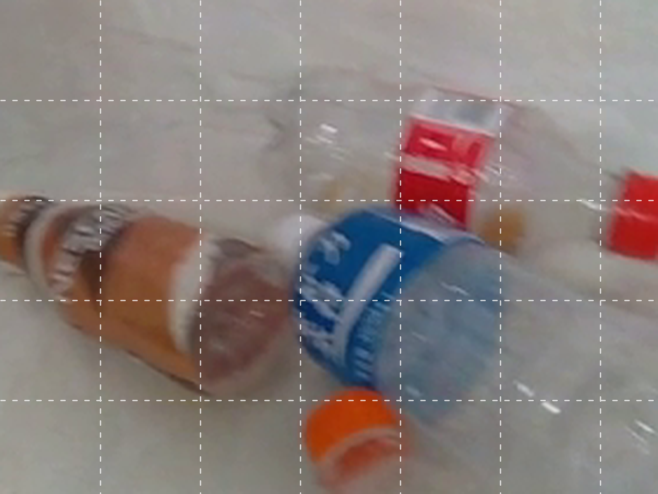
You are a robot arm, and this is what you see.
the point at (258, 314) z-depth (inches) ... 13
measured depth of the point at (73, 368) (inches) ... 15
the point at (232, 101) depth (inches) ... 19
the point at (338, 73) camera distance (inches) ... 15
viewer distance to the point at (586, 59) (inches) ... 18
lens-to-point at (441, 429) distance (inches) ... 11
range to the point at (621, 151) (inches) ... 16
